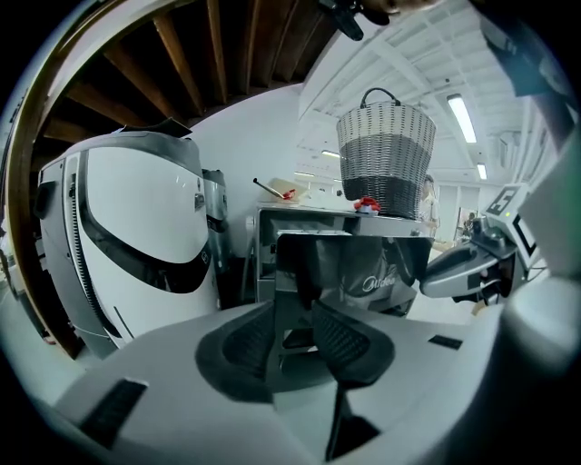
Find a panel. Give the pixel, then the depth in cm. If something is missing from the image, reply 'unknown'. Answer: (310, 264), 10.2 cm
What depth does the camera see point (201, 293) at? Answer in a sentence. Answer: The depth at point (201, 293) is 40.9 cm.
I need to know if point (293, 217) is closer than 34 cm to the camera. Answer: yes
